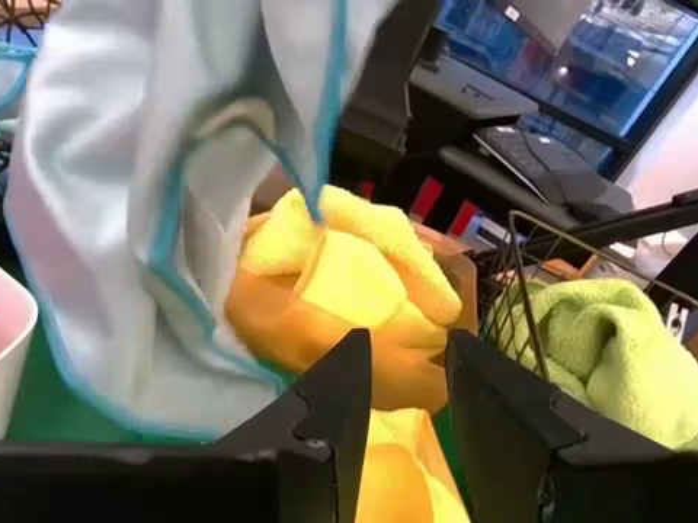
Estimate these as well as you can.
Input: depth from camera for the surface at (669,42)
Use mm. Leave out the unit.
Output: 2626
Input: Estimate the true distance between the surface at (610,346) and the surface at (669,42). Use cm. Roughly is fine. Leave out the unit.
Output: 316
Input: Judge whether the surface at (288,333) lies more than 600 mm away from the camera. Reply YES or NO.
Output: NO.
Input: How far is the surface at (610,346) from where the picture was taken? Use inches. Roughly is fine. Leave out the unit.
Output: 11
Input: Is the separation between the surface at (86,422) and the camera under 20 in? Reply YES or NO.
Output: YES.
